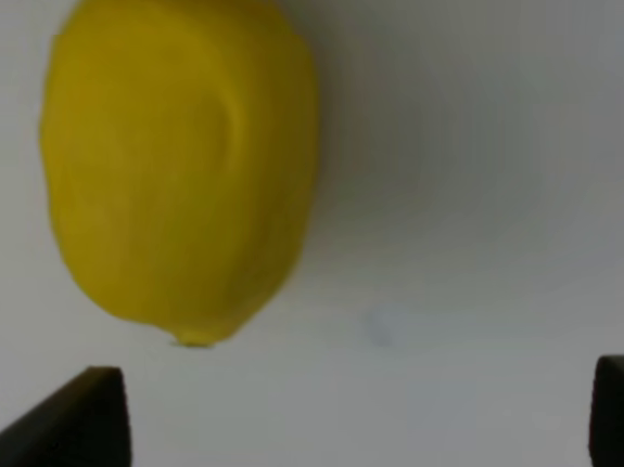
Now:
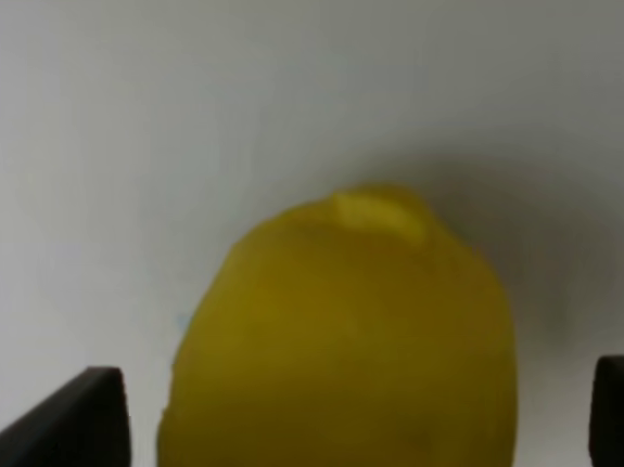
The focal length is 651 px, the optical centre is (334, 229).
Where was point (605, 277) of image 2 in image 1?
[392, 64]
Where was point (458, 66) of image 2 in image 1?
out of view
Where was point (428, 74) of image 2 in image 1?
out of view
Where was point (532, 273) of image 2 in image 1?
[335, 64]
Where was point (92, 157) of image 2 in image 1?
out of view
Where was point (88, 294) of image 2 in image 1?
out of view
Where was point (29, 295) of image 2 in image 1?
out of view
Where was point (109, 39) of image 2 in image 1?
out of view
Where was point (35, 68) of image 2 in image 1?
out of view
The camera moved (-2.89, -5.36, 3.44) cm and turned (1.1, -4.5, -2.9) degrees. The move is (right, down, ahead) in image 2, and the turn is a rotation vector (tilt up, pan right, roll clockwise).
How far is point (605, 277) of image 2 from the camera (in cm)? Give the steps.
Same point in image 1: (392, 64)
Lens distortion: small
Corrected for the turn = (392, 64) rotated by (-1.1, 4.5, 2.9) degrees = (452, 80)
Disparity in y = 80 - 277 = -197 px
Pixels from centre = 80 - 229 = -149 px
Depth = (focal length * move down - pixels from centre * move ahead) / disparity = (651 * (-5.36) - (-149) * 3.44) / (-197) = (-3489.36 - (-512.56)) / (-197) = -2976.8 / (-197) = 15.1 cm
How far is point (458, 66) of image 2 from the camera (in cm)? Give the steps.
Same point in image 1: out of view, so can't triangulate
Depth by eye ≈ 14.5 cm
